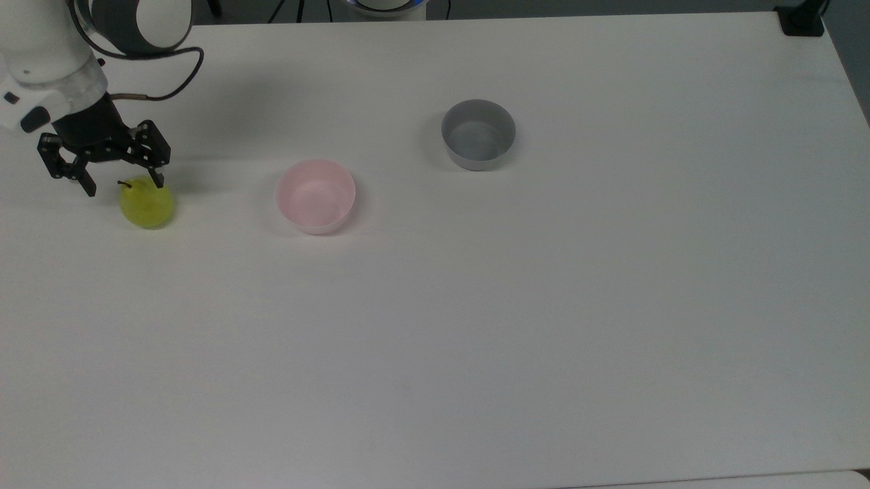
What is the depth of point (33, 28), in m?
0.611
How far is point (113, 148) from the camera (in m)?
0.777
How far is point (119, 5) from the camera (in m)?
0.601
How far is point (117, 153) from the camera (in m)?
0.782
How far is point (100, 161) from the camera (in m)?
0.798
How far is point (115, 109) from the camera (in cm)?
75.4
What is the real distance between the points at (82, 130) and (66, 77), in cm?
8.0
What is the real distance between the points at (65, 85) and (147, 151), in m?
0.163
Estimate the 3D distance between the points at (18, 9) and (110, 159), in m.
0.238
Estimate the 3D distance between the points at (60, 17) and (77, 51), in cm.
4.2
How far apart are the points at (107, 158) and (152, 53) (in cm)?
21.2
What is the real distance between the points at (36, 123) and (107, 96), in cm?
9.4
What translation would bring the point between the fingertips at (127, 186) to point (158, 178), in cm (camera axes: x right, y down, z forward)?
5.0, -0.9, -1.5
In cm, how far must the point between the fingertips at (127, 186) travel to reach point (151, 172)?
5.9
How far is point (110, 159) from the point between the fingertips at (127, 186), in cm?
6.6
